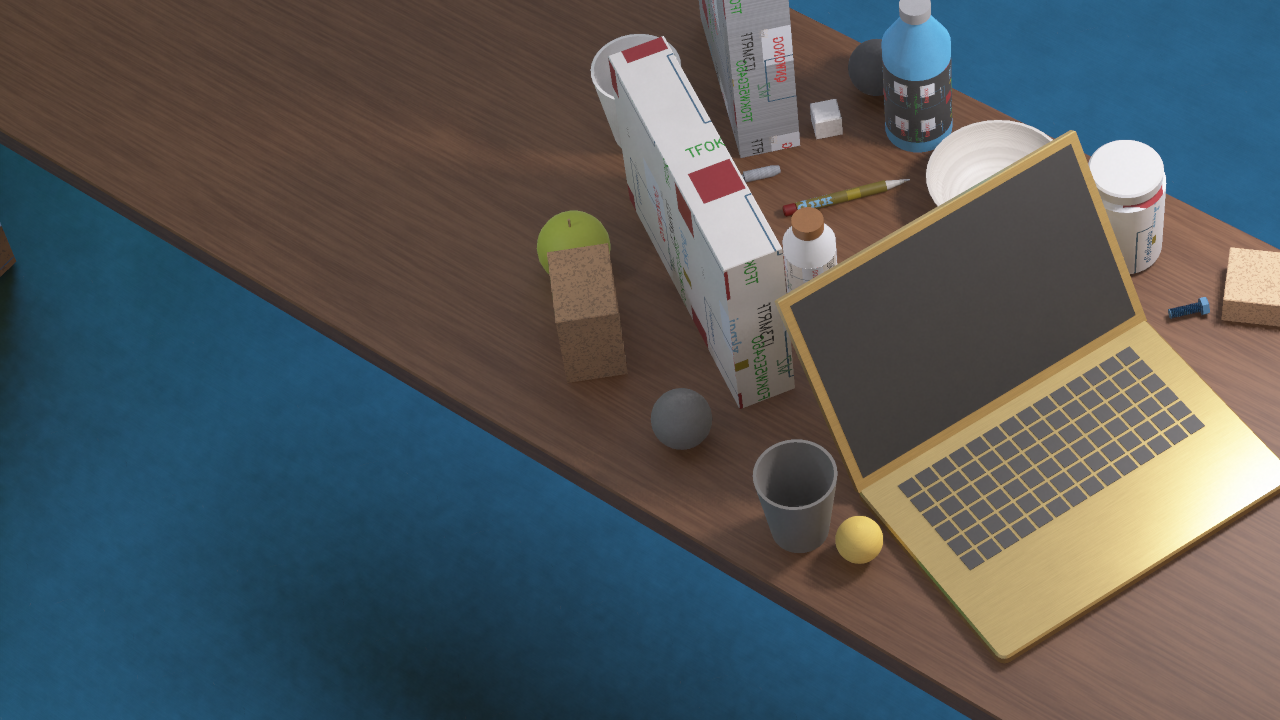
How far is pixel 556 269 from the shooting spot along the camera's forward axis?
2894 mm

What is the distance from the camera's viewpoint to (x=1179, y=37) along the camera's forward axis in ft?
13.376

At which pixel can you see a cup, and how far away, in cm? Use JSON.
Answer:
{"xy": [796, 493], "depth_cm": 281.6}

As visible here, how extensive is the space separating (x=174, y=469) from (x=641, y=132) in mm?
1167

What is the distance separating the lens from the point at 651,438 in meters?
2.890

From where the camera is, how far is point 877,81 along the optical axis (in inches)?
120.84

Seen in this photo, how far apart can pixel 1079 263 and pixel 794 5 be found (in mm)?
1383

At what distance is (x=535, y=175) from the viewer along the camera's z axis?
121.62 inches

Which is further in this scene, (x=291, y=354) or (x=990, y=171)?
(x=291, y=354)

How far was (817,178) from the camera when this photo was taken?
10.017 ft

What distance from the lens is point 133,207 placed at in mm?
3114

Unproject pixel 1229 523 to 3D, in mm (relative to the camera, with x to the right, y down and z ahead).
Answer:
(526, 146, 2774)

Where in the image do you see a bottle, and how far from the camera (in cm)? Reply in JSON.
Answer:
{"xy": [917, 79], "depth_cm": 297.2}

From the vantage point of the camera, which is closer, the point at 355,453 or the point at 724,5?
the point at 724,5

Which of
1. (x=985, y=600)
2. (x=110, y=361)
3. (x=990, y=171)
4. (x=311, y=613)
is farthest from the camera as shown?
(x=110, y=361)

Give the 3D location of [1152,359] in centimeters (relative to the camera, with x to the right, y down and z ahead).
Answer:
(47.4, 0.0, 287.5)

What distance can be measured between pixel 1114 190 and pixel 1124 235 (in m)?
0.056

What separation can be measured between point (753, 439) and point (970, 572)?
25.1cm

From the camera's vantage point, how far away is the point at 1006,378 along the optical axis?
285.5 centimetres
